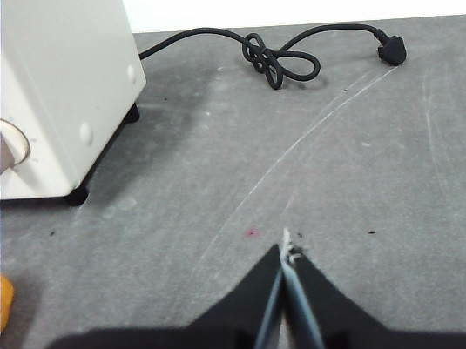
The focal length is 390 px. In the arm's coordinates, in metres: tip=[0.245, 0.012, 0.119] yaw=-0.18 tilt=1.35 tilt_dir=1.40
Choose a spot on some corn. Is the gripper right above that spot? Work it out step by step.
Corn: pixel (4, 301)
Going straight down, the gripper lands: below the picture
Offset right in the picture ≈ -0.170 m
Offset up in the picture ≈ 0.056 m
Picture right, in the arm's axes = (cos(yaw), sin(yaw)) = (cos(-0.18), sin(-0.18)) = (0.984, -0.179)
Picture up, in the arm's axes = (-sin(yaw), cos(yaw)) = (0.179, 0.984)
Move = offset right × picture right + offset up × picture up = -0.170 × (0.984, -0.179) + 0.056 × (0.179, 0.984) = (-0.157, 0.086) m
Target = tip + move = (0.245, 0.012) + (-0.157, 0.086) = (0.088, 0.098) m
Distance to move = √((-0.157)² + 0.086²) = 0.179 m
Lined up (within 0.02 m)? 0.179 ≥ 0.02, so no
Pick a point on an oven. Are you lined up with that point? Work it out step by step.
Oven: pixel (61, 83)
Going straight down, the gripper lands: below the picture
Offset right in the picture ≈ -0.163 m
Offset up in the picture ≈ 0.179 m
Picture right, in the arm's axes = (cos(yaw), sin(yaw)) = (cos(-0.18), sin(-0.18)) = (0.984, -0.179)
Picture up, in the arm's axes = (-sin(yaw), cos(yaw)) = (0.179, 0.984)
Move = offset right × picture right + offset up × picture up = -0.163 × (0.984, -0.179) + 0.179 × (0.179, 0.984) = (-0.128, 0.205) m
Target = tip + move = (0.245, 0.012) + (-0.128, 0.205) = (0.117, 0.217) m
Distance to move = √((-0.128)² + 0.205²) = 0.242 m
Lined up (within 0.02 m)? 0.242 ≥ 0.02, so no
